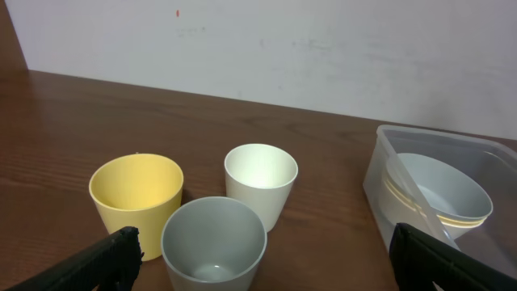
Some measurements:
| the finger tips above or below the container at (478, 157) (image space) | below |
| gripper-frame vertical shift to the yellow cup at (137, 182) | 0.080m down |
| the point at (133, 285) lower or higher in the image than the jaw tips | lower |
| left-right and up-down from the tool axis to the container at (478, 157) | 0.300m right / 0.099m down |
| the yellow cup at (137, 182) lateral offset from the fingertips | 0.127m left |
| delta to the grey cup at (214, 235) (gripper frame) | 0.042m left / 0.108m down / 0.109m forward |
